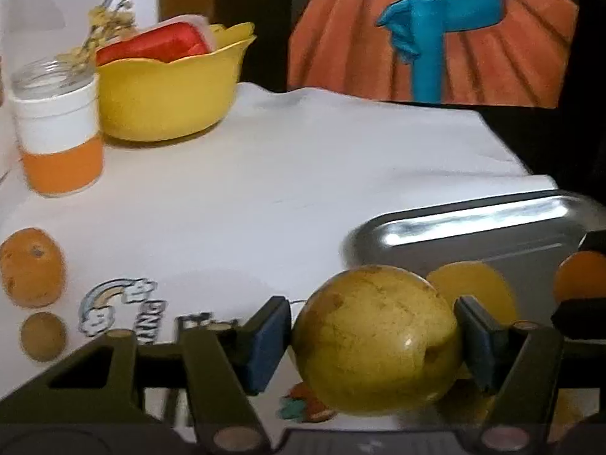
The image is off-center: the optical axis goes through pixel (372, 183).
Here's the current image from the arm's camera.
<question>How many meters is the orange-and-white jar from the camera along each axis? The axes are x forward, y left, z up; give signed x, y, z.</question>
<answer>[0.303, 0.252, 0.051]</answer>
<question>xyz of the large yellow-green pear relative to the camera, in meters, axes x forward, y left, z up.</question>
<answer>[0.126, -0.002, -0.041]</answer>
